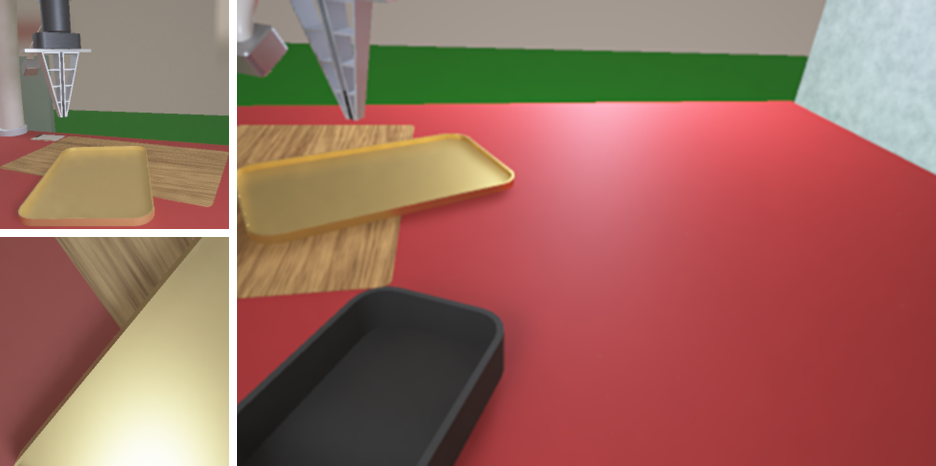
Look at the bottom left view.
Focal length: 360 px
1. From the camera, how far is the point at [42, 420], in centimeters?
27.6 cm
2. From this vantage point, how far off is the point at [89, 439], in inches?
10.9 in
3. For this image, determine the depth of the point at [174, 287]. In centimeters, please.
20.3 cm
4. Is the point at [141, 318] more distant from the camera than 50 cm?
no
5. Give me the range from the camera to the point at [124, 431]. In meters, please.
0.269 m
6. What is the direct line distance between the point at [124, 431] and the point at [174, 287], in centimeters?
11.7 cm
